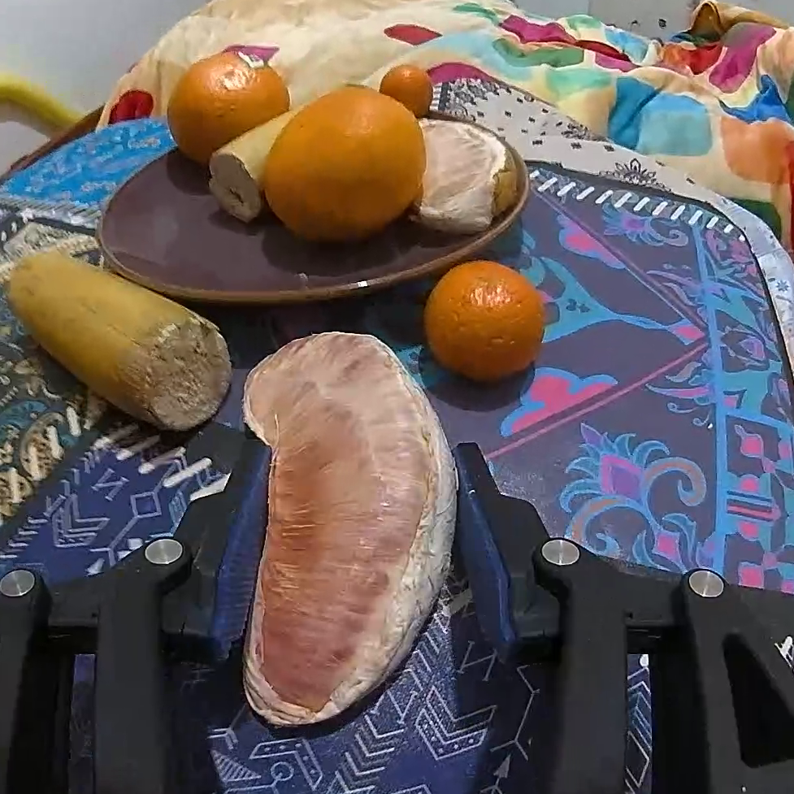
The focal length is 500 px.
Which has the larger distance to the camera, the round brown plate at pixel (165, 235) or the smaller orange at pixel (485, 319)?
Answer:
the round brown plate
